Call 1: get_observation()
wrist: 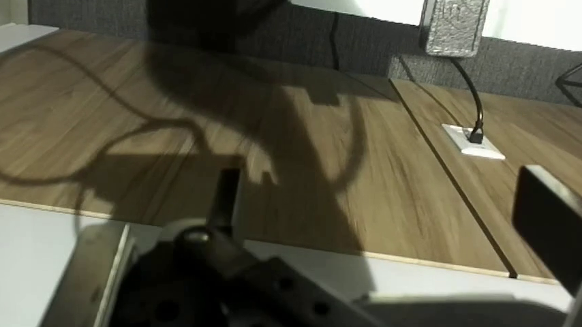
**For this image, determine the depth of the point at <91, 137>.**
0.788 m

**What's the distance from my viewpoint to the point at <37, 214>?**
0.588 m

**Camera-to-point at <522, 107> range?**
1.347 m

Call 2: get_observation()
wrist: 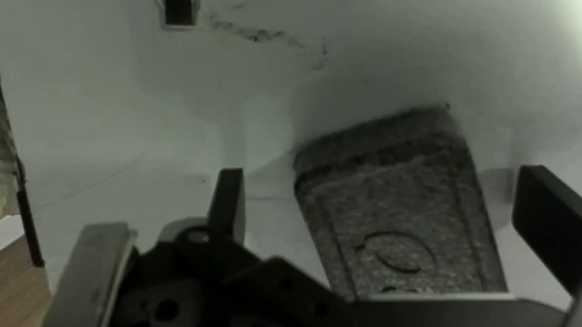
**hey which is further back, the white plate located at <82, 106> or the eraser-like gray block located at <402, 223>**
the white plate

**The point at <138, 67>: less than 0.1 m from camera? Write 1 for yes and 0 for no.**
0

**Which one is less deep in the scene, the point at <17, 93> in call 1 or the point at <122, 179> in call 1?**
the point at <122, 179> in call 1

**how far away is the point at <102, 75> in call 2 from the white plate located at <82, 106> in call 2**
0.014 m

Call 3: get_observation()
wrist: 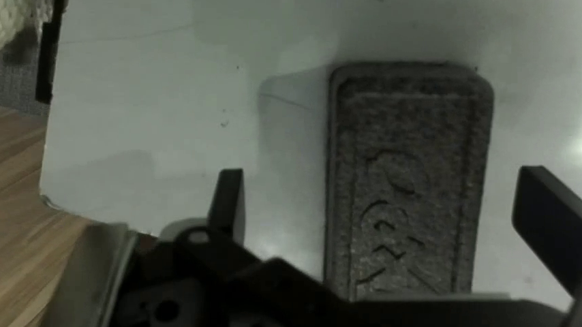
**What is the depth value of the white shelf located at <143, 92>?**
0.192 m

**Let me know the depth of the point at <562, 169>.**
0.188 m

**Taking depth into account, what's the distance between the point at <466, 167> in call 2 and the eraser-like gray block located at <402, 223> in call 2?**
0.025 m

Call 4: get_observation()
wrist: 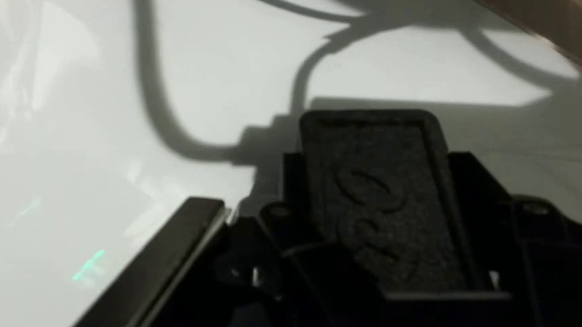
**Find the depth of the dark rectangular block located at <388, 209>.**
0.150 m

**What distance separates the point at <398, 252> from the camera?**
0.142 m

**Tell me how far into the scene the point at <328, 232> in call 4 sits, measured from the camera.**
0.145 m

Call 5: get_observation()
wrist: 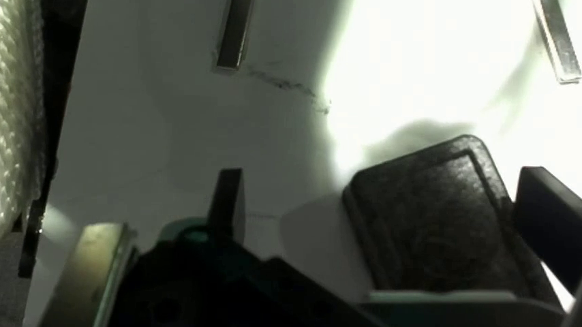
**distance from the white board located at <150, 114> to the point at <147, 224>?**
0.048 m

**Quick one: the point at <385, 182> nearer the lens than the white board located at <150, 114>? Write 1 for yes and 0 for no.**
1

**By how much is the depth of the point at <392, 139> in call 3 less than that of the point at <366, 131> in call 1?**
0.834 m

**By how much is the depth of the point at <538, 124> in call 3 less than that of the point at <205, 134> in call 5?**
0.029 m

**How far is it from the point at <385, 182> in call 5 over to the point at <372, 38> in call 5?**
0.071 m

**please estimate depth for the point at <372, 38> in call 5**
0.219 m

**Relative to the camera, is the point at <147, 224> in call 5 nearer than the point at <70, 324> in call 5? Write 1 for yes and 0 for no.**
0

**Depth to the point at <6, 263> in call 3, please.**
0.617 m

